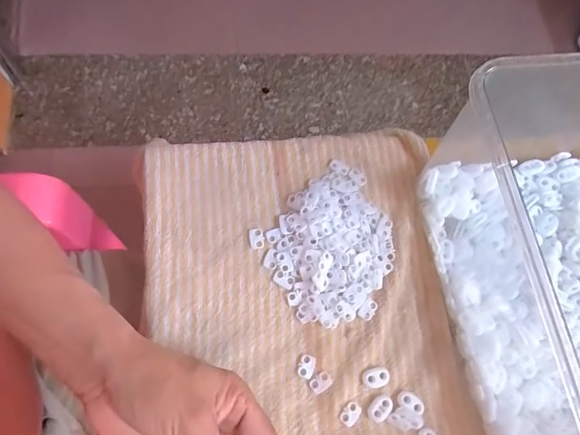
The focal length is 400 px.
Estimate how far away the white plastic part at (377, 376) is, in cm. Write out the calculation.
Edge pixels: (361, 377), (390, 377)
Real size: about 2.3 cm
Size in pixels = 390 - 361 = 29 px
Depth = focal length * real size / size in pixels = 400 * 2.3 / 29 = 31.7 cm
